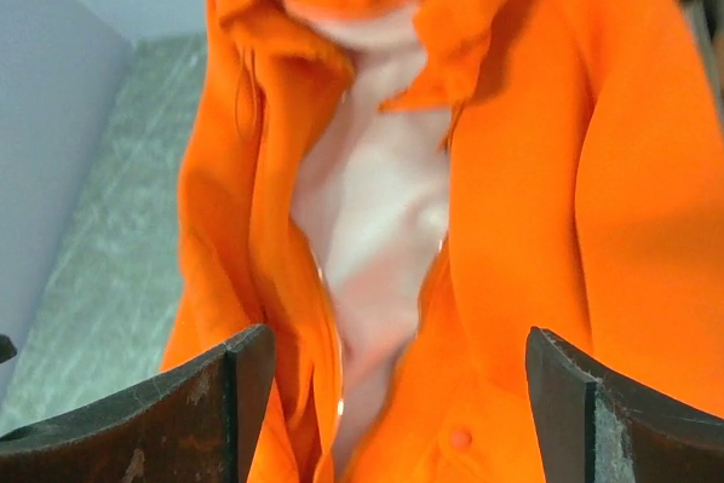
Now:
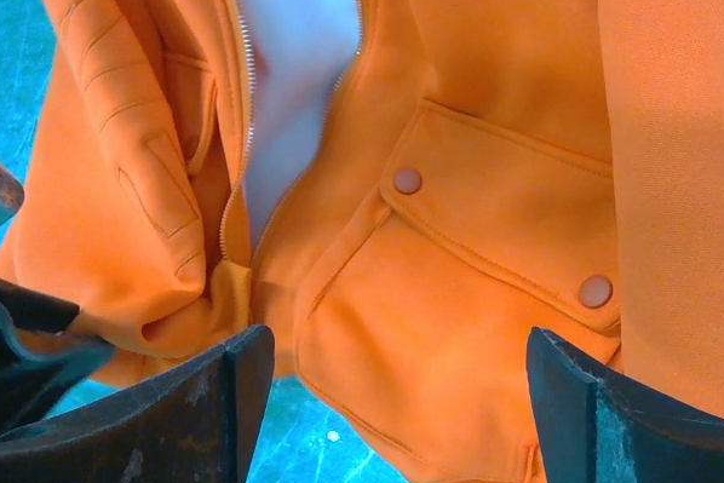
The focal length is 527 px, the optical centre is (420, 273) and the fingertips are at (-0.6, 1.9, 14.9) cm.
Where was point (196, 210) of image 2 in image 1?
[294, 462]
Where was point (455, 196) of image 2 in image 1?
[499, 453]
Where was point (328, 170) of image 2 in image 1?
[395, 422]
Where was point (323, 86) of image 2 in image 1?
[390, 358]
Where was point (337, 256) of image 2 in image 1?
out of view
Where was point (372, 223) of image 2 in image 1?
[433, 472]
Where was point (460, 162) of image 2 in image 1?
[501, 427]
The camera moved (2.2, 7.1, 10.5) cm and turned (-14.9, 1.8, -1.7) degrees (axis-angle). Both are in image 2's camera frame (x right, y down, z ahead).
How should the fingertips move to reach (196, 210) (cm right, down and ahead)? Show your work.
Match in image 1: (294, 462)
Lens distortion: small
Corrected for the turn = (294, 462) rotated by (14.9, -1.8, 1.7) degrees = (280, 315)
Disparity in y = 315 - 210 = 105 px
Pixels from centre = 315 - 273 = 42 px
Depth = (focal length * move down - pixels from centre * move ahead) / disparity = (527 * 7.1 - 42 * 10.5) / 105 = (3741.7 - 441) / 105 = 3300.7 / 105 = 31.4 cm
Right of the camera = (x - centre x) * depth / focal length = (196 - 420) * 31.4 / 527 = -13.3 cm
Down from the camera = (y - centre y) * depth / focal length = (210 - 273) * 31.4 / 527 = -3.8 cm
Offset = (right, down, depth) - fingertips = (-13.3, -3.8, 31.4) - (-0.6, 1.9, 14.9) = (-12.7, -5.7, 16.5) cm
Would the fingertips close on that exact spot? no
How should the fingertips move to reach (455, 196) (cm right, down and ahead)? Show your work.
Match in image 1: (499, 453)
Lens distortion: small
Corrected for the turn = (499, 453) rotated by (14.9, -1.8, 1.7) degrees = (475, 311)
Disparity in y = 311 - 196 = 115 px
Pixels from centre = 311 - 273 = 38 px
Depth = (focal length * move down - pixels from centre * move ahead) / disparity = (527 * 7.1 - 38 * 10.5) / 115 = (3741.7 - 399) / 115 = 3342.7 / 115 = 29.1 cm
Right of the camera = (x - centre x) * depth / focal length = (455 - 420) * 29.1 / 527 = 1.9 cm
Down from the camera = (y - centre y) * depth / focal length = (196 - 273) * 29.1 / 527 = -4.3 cm
Offset = (right, down, depth) - fingertips = (1.9, -4.3, 29.1) - (-0.6, 1.9, 14.9) = (2.5, -6.2, 14.2) cm
Would the fingertips close on that exact spot? no
